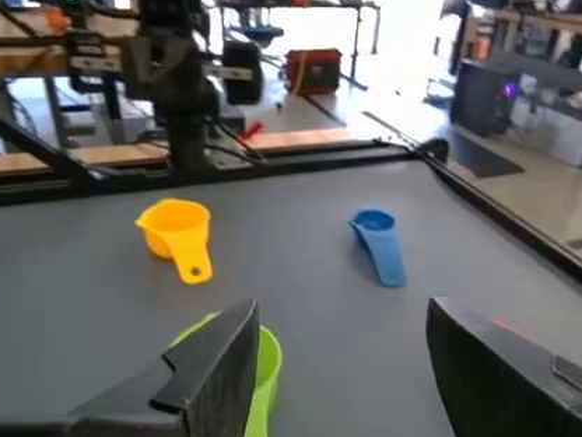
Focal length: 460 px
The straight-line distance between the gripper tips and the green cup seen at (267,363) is 23 cm.
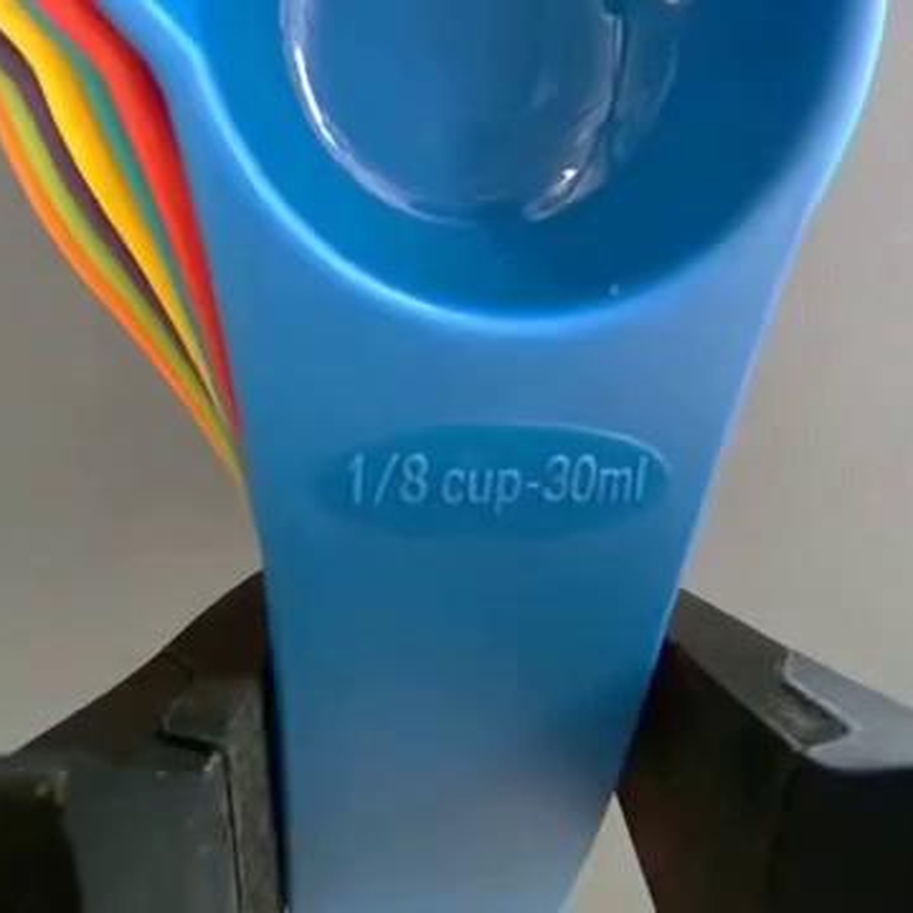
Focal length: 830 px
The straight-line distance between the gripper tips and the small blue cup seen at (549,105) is 6 cm.
